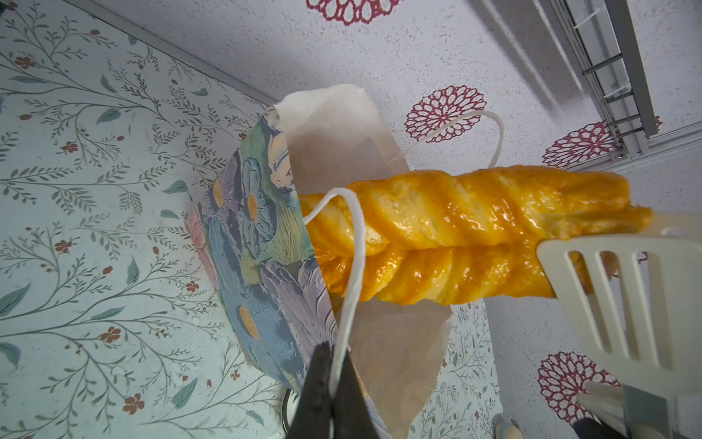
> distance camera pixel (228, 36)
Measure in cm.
Approximately 41.5 cm.
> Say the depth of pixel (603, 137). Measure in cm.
That's 59.2 cm.
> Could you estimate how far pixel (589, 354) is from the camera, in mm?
Roughly 142 mm from the viewpoint.
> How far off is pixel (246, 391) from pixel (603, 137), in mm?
They're about 913 mm apart.
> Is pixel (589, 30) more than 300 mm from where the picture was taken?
yes
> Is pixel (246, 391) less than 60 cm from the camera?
yes
